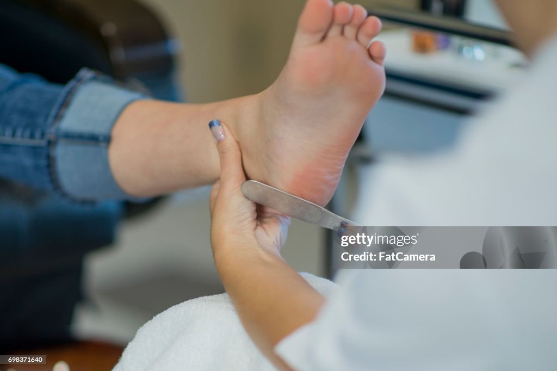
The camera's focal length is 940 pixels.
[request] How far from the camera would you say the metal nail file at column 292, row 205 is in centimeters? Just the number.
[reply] 95.6
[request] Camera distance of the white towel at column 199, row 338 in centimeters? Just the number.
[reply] 84.5
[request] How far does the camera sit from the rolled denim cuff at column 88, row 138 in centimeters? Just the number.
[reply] 112.4
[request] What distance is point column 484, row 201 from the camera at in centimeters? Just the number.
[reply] 66.6
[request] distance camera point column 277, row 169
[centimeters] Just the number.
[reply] 96.3
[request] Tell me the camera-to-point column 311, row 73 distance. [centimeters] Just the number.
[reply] 90.3
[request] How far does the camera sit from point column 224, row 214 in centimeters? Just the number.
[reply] 92.7
